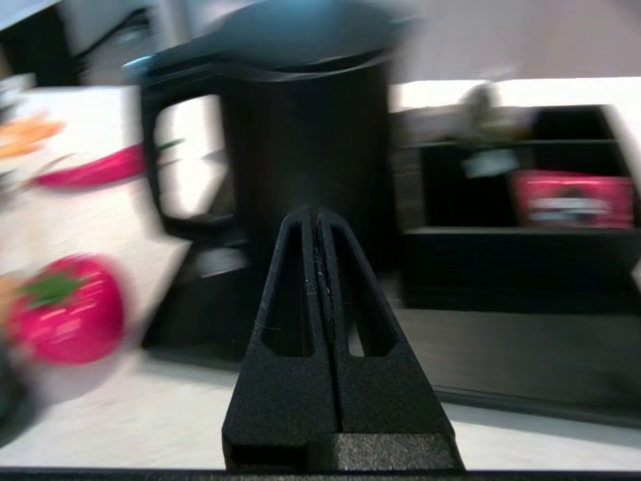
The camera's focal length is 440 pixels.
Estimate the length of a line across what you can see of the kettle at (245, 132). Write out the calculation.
True size ≈ 15.2 cm
Edge pixels: (143, 131), (390, 134)
Size in pixels = √((390 − 143)² + (134 − 131)²) = 247 px
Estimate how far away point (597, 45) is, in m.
1.215
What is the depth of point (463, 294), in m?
0.331
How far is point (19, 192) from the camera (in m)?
0.494
